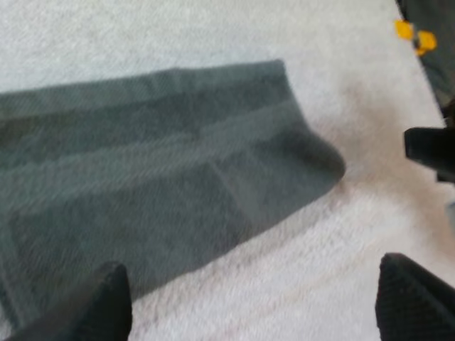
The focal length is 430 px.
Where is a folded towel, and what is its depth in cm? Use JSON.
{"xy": [163, 163], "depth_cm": 29.9}
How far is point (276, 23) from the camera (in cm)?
41.7
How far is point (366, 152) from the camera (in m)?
0.460
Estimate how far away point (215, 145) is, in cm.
33.2
